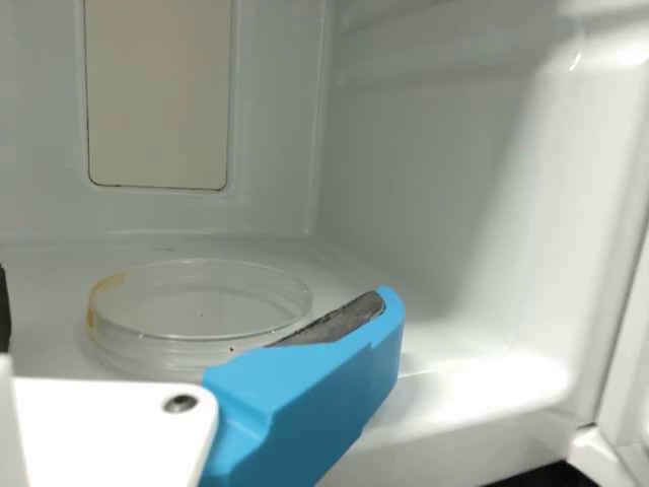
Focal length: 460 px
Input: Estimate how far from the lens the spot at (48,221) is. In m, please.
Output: 0.306 meters.
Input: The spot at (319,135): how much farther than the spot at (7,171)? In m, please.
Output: 0.072 meters.
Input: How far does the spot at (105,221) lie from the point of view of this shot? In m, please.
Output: 0.320 meters.
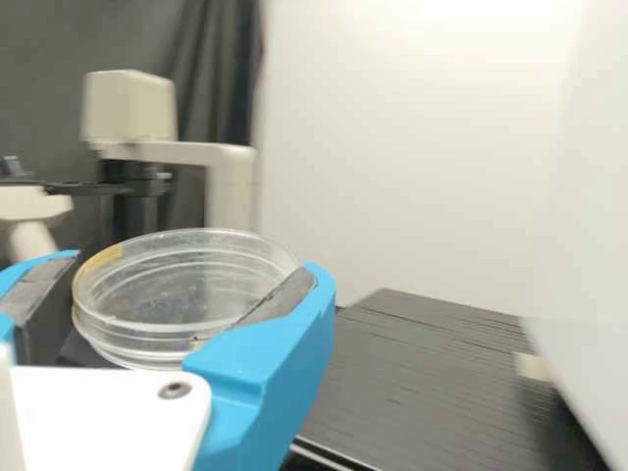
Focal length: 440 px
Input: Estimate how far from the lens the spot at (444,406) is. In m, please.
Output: 0.429 meters.
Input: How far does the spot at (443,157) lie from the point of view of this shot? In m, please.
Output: 1.033 meters.
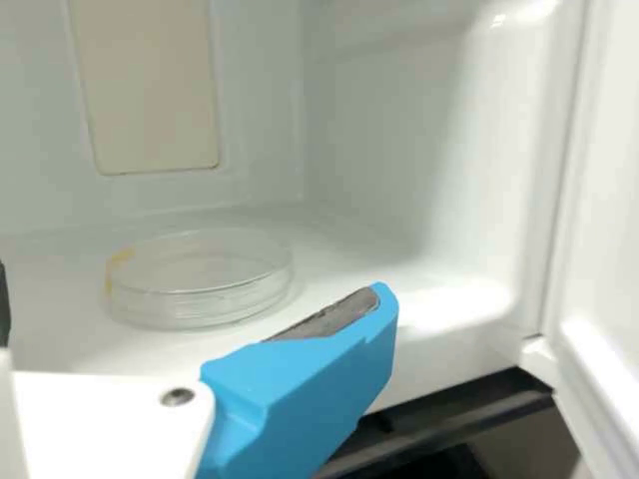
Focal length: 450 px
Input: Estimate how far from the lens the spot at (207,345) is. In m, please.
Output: 0.194 meters.
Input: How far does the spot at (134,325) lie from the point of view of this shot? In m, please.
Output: 0.213 meters.
